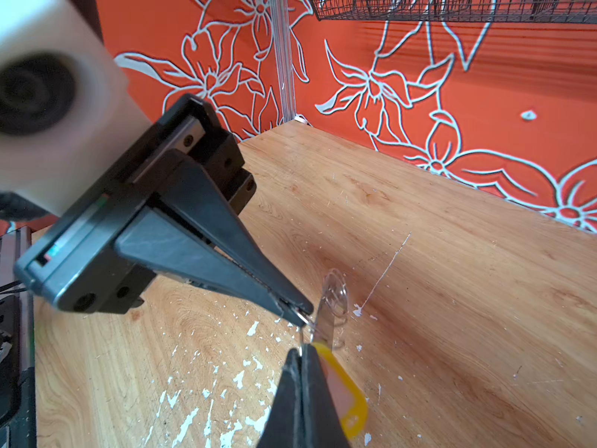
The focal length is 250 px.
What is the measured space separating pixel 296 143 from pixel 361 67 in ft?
0.794

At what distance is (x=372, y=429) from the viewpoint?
0.824 ft

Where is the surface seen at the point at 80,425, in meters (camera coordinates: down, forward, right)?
(0.201, 0.276, -0.232)

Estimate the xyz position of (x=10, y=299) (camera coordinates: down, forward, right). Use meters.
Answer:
(0.109, 0.399, -0.448)

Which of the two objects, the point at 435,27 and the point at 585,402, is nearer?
the point at 585,402

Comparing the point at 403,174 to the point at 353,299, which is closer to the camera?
the point at 353,299

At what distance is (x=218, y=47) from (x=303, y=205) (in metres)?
0.470

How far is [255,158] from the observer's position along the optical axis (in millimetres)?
670

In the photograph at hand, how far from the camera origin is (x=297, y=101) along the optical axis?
0.827 metres

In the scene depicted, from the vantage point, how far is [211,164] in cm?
13.6

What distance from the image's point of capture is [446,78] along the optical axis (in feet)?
1.563

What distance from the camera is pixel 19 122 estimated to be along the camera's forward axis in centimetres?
5.1

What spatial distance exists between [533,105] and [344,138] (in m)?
0.427

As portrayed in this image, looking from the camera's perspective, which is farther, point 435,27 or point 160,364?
point 435,27

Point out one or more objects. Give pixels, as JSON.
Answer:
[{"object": "yellow tag", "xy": [353, 407]}]

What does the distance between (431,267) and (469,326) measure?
3.48 inches

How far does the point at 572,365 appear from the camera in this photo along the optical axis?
0.897ft

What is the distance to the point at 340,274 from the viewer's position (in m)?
0.382
